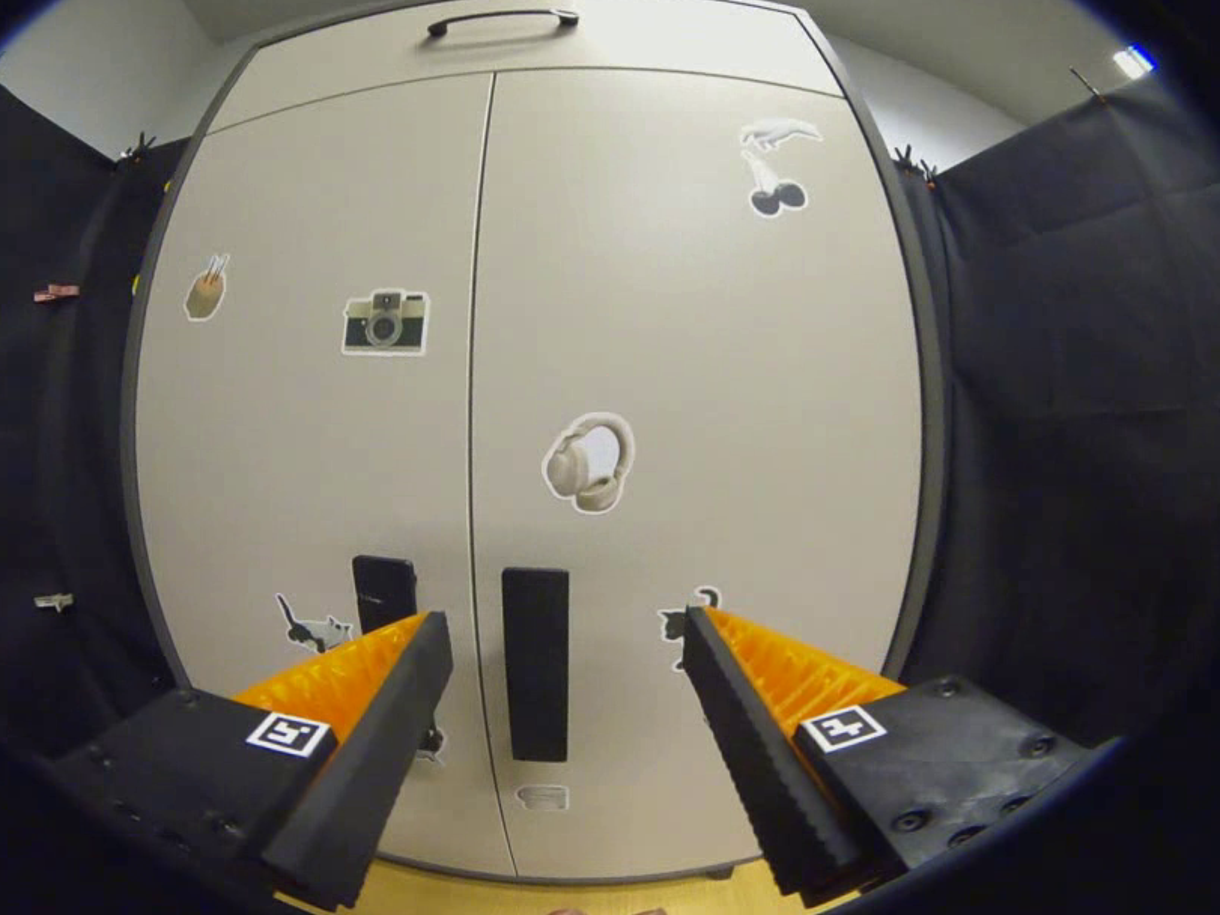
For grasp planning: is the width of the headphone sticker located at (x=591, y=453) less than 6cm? yes
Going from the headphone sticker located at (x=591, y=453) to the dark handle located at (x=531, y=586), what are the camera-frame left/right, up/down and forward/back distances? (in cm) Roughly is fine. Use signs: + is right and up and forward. (-3, -8, -1)
